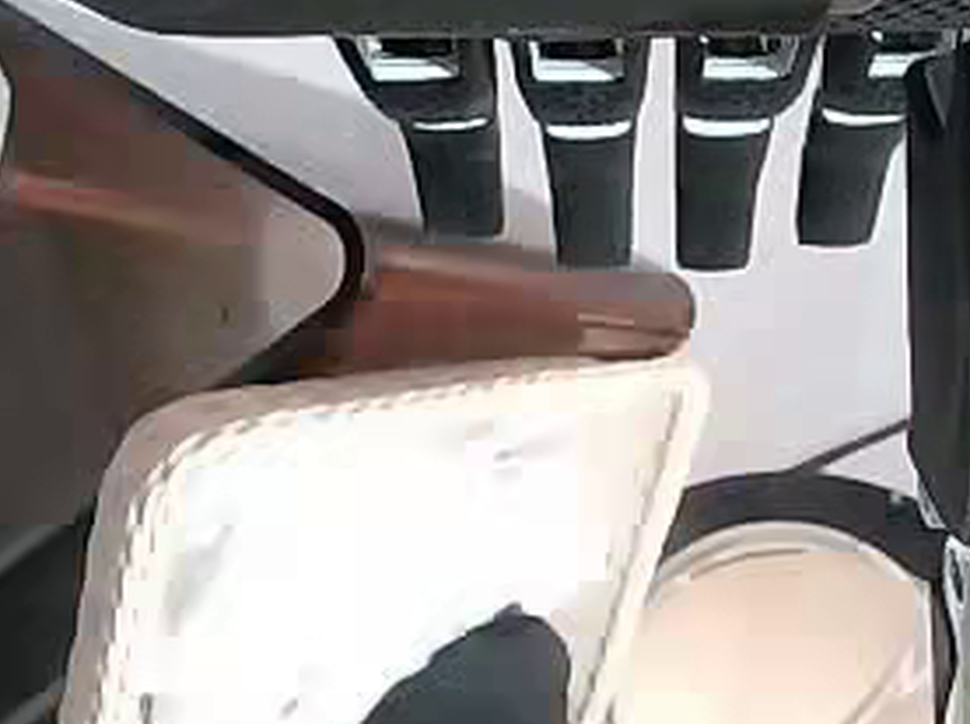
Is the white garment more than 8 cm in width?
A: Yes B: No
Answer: A: Yes
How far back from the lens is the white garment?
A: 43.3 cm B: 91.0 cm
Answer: A: 43.3 cm
